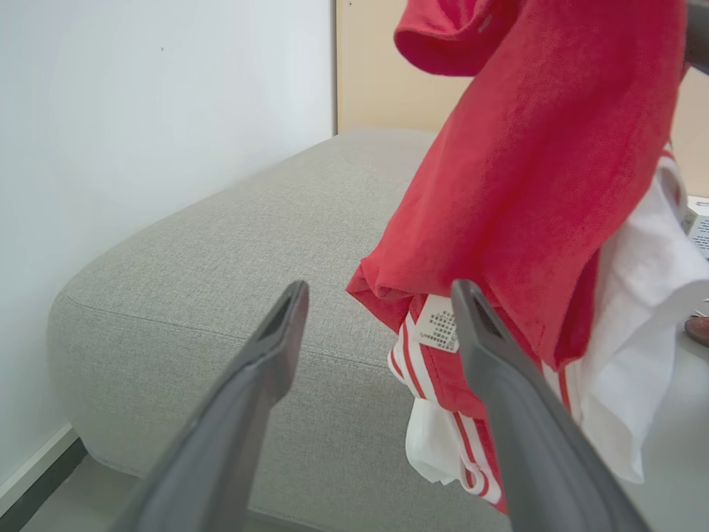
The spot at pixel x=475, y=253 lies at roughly 14.8 cm from the camera.
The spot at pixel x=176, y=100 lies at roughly 63.3 cm from the camera.
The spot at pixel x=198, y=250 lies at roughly 40.0 cm from the camera.
